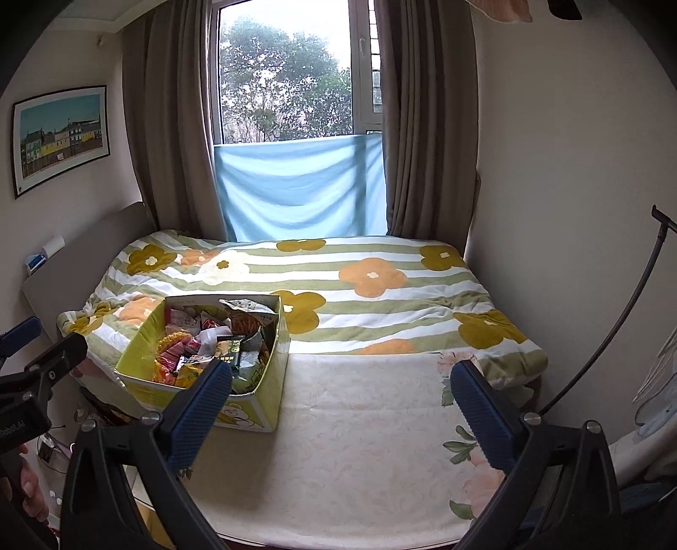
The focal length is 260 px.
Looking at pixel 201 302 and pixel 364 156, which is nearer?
pixel 201 302

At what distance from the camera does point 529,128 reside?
2.170 ft

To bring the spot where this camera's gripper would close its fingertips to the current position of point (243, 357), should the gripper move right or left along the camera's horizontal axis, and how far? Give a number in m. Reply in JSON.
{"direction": "left", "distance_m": 0.158}

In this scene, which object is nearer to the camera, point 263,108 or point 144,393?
point 144,393

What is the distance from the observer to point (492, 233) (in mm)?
1119

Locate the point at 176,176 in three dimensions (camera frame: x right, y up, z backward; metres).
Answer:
(-1.042, 0.719, -1.317)

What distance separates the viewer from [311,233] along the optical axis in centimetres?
167.0

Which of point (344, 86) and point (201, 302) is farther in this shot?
point (344, 86)

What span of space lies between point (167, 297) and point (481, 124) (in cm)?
154.4

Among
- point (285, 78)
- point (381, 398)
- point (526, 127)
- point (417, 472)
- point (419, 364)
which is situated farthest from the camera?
point (285, 78)

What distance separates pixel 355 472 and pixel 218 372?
34.0 cm

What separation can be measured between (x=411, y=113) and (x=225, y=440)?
58.05 inches

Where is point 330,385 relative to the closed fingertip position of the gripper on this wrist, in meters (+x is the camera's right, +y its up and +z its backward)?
(-0.017, -0.147, -0.344)

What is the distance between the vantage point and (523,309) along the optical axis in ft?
2.880

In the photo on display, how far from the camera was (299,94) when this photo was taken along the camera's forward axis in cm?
122.4

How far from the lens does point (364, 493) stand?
0.969ft

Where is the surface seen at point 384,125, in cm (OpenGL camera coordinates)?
(24.1, 86.3, -116.1)

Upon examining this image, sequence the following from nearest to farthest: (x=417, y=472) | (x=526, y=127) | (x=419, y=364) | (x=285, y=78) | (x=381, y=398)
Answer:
(x=417, y=472), (x=381, y=398), (x=419, y=364), (x=526, y=127), (x=285, y=78)

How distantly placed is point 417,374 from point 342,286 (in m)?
0.619

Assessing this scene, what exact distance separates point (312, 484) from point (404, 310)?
713 millimetres

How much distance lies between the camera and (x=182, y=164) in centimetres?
129.3

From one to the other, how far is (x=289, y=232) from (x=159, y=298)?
942 millimetres

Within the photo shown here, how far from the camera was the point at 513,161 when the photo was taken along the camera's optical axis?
844mm

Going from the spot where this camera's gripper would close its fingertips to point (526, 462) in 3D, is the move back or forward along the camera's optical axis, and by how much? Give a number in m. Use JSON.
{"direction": "back", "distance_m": 0.083}

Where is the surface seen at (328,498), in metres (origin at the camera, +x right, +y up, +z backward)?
(-0.016, -0.308, -0.291)

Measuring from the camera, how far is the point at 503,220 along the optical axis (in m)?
1.008

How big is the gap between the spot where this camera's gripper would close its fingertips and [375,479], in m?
0.317
